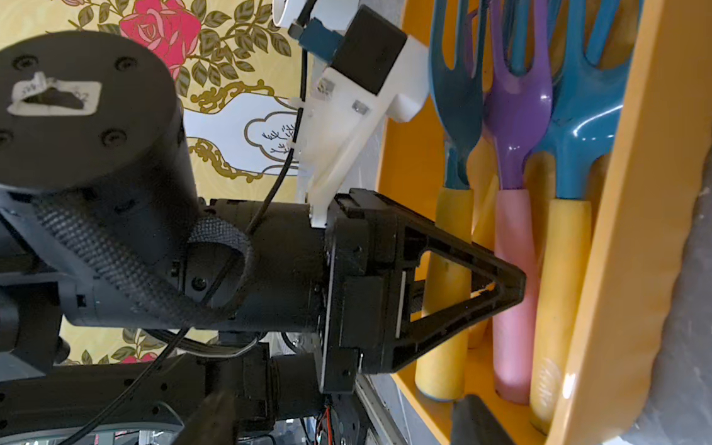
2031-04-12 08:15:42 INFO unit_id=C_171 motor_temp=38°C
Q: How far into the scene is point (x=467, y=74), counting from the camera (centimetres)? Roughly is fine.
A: 22
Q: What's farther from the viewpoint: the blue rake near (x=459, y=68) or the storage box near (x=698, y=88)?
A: blue rake
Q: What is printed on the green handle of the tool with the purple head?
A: The handle is pink, not green.
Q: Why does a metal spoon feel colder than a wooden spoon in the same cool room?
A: Metal conducts heat away from your hand faster than wood does.
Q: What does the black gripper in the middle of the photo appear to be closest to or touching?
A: A tool's yellow handle
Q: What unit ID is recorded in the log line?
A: The unit ID recorded is C_171.
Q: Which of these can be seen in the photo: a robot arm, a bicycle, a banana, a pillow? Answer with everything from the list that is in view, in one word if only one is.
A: Robot
